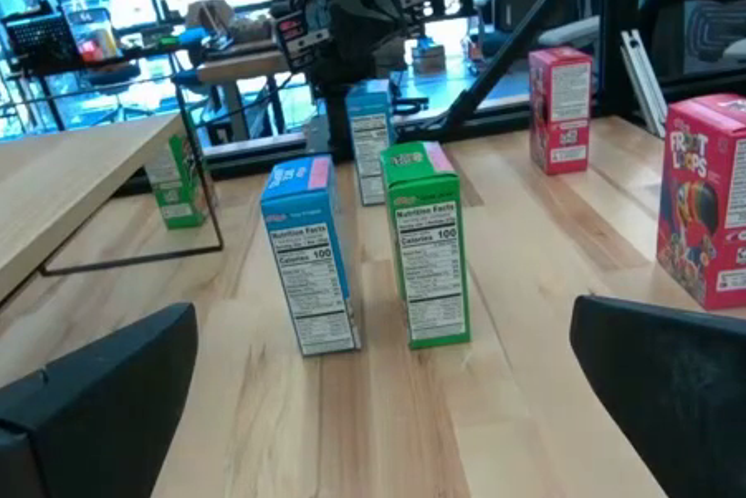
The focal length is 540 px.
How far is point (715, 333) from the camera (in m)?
0.07
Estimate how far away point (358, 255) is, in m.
0.52
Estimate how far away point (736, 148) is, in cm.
31.1
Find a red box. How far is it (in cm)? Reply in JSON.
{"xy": [736, 143], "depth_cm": 30.9}
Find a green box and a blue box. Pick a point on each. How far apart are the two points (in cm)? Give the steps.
Green box: at (420, 182), depth ≈ 32.5 cm
Blue box: at (306, 225), depth ≈ 34.5 cm
Difference in the image plane ≈ 7.5 cm
Depth difference = 34.5 − 32.5 = 2.0 cm
Total distance = √(difference in the image plane² + depth difference²) = √(7.5² + 2.0²) = 7.8 cm
